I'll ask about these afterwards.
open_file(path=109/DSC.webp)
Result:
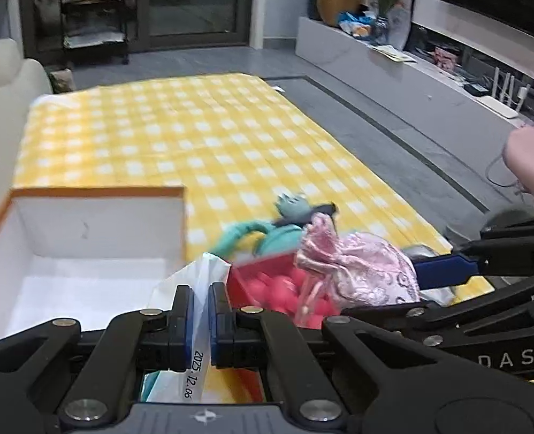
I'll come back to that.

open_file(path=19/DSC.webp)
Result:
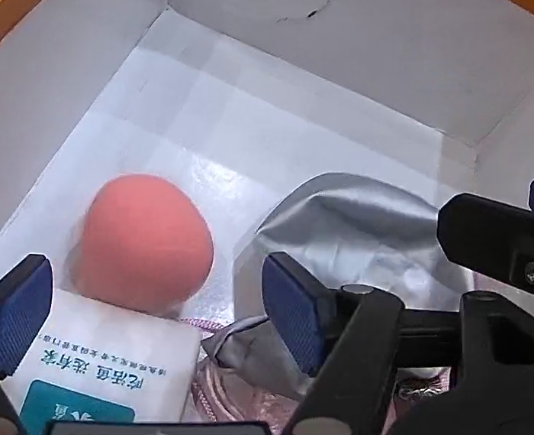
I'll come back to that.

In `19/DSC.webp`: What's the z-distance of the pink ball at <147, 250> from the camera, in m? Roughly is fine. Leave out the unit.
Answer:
0.20
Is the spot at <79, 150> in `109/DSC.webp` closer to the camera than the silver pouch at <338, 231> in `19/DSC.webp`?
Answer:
no
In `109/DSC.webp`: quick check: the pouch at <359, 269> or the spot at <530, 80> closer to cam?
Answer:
pouch at <359, 269>
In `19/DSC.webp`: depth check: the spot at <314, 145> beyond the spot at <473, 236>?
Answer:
yes
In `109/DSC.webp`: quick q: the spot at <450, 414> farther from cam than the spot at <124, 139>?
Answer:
no
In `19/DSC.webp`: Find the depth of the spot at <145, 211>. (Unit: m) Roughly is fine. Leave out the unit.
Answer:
0.20
